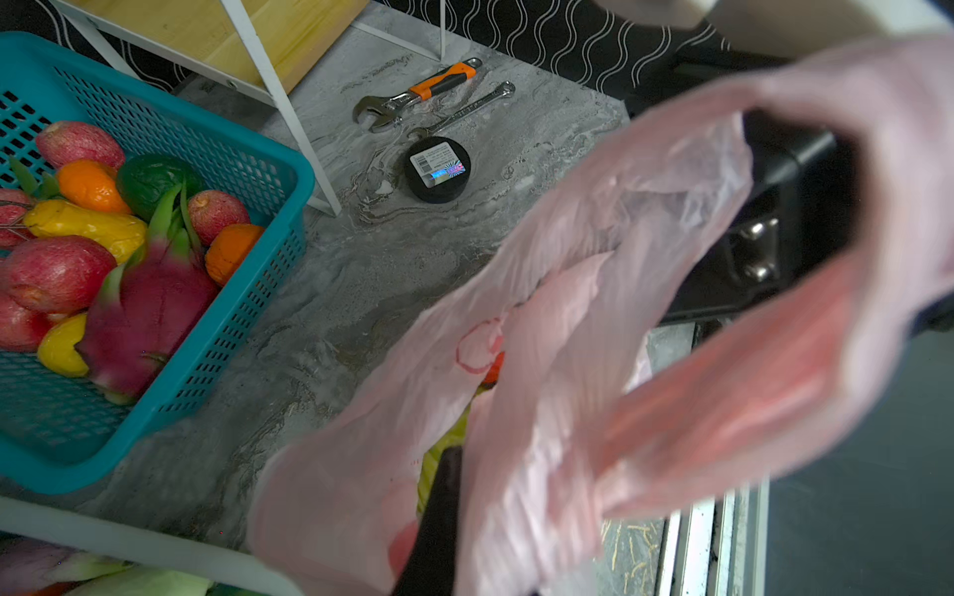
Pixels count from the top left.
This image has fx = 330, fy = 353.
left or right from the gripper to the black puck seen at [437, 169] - Left
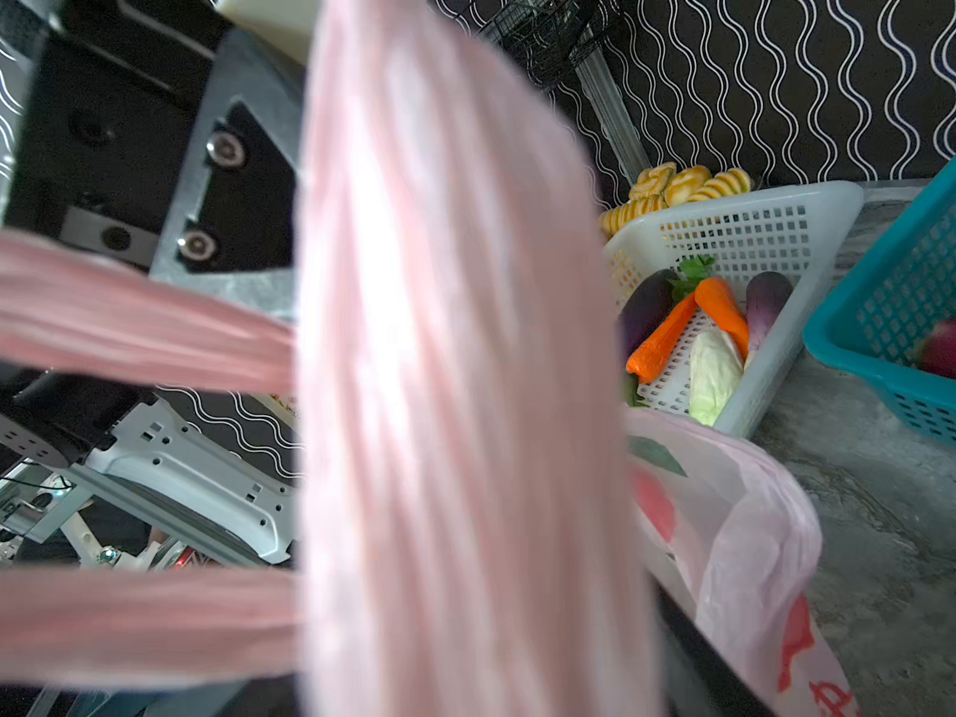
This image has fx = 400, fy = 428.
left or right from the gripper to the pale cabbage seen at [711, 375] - Right
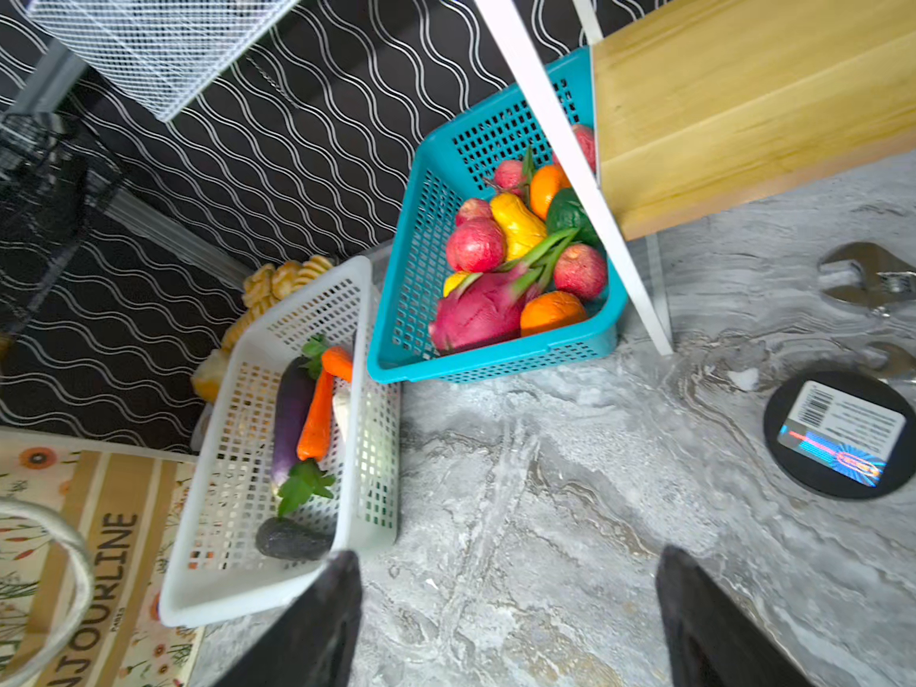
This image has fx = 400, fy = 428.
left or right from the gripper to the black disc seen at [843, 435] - Right
